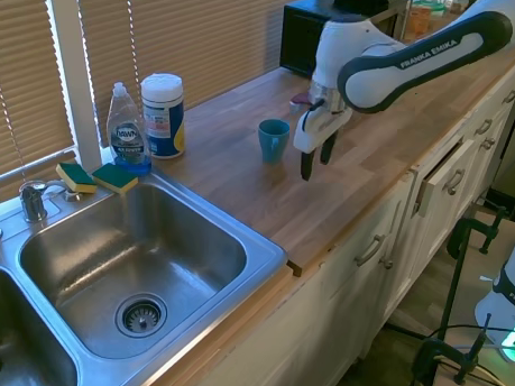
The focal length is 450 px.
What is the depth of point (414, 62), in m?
0.696
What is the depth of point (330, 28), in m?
0.831
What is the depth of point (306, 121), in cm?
86.8
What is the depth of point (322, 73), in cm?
87.1
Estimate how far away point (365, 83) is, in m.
0.736
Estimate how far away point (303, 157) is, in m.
0.953
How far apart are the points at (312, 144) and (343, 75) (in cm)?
17.8
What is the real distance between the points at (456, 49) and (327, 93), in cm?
25.2
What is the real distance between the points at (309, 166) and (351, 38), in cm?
28.2
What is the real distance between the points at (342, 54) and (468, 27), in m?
0.219
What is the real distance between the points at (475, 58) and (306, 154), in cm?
36.6
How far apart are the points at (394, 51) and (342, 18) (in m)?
0.110
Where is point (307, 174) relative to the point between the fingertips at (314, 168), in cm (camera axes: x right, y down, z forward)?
-2.6, 0.8, -4.4
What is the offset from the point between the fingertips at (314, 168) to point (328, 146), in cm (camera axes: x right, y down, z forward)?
3.1, -5.0, 0.3
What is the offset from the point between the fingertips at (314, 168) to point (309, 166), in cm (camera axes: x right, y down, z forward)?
-2.7, -1.0, -5.9
